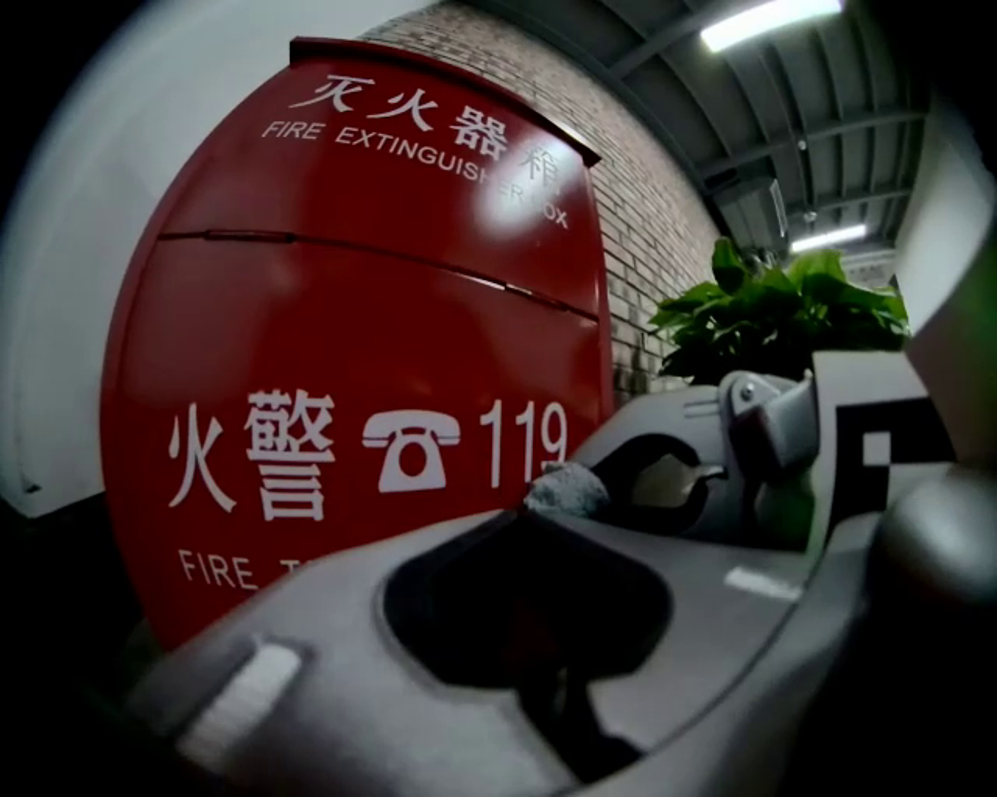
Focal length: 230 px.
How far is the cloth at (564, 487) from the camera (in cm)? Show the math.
Actual size: about 3.8 cm
Edge pixels: (531, 485), (606, 491)
Apparent size = sqrt((606 - 531)^2 + (491 - 485)^2) = 75 px
Distance from the camera = focal length * actual size / apparent size = 230 * 3.8 / 75 = 11.7 cm
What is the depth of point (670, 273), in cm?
75.5
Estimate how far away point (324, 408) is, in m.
0.09
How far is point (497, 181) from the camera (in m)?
0.14
